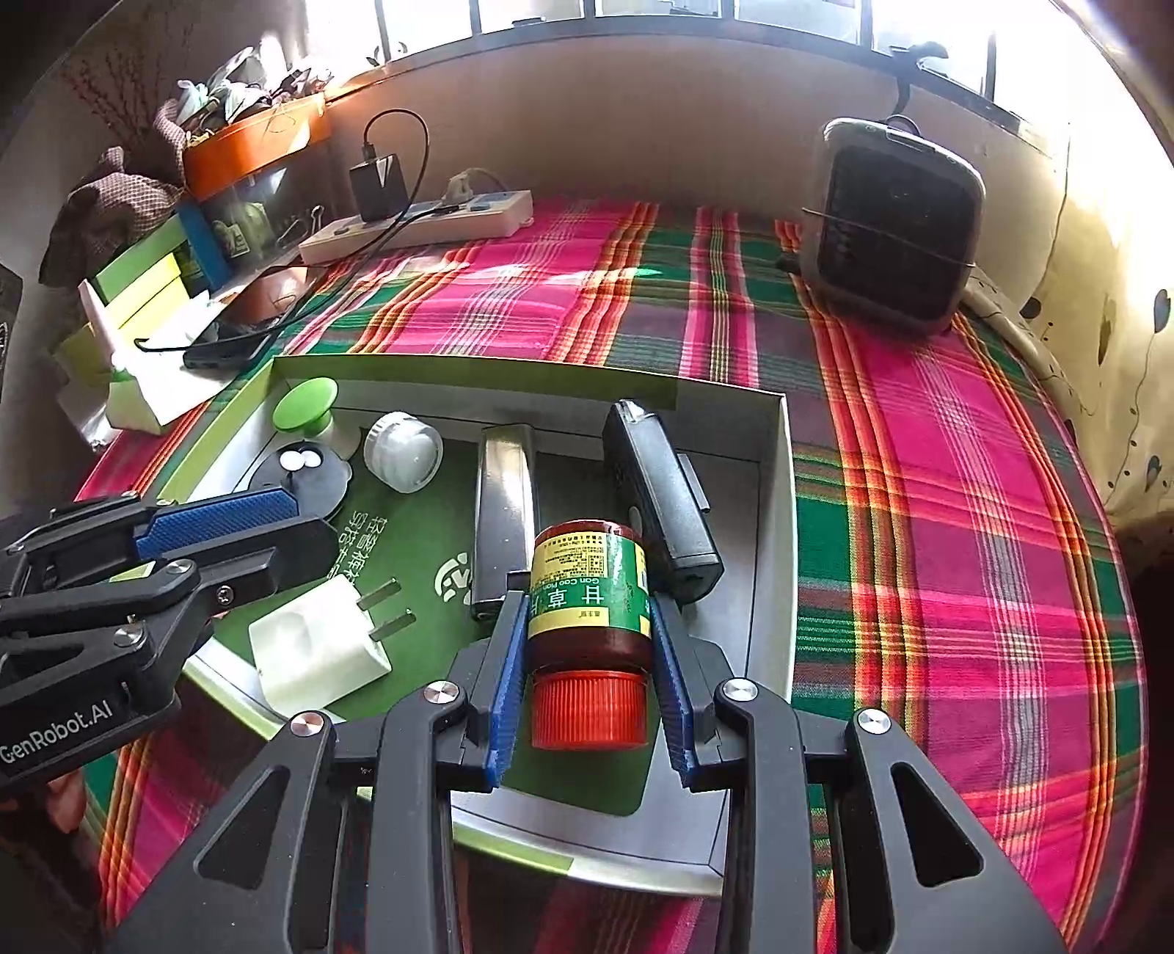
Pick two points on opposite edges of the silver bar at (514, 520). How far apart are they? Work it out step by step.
True size ≈ 2.1 cm
Endpoints: (474, 519), (537, 522)
Apparent size = √((537 - 474)² + (522 - 519)²) = 63 px
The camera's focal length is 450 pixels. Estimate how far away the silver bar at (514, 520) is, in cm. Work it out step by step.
Depth = focal length × true size / apparent size = 450 × 2.1 / 63 = 15.0 cm
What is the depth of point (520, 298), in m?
0.26
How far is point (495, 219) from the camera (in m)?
0.33
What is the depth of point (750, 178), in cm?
35.3
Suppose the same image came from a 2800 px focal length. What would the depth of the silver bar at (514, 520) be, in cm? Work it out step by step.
Depth = focal length × true size / apparent size = 2800 × 2.1 / 63 = 93.3 cm
